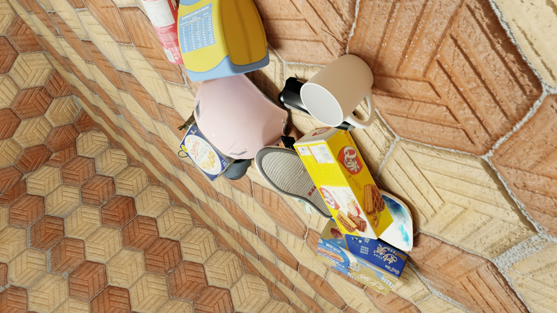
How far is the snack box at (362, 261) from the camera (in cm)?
100.6
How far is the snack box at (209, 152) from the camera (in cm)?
109.2
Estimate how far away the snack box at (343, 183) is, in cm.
80.6
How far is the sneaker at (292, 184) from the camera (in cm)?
93.7
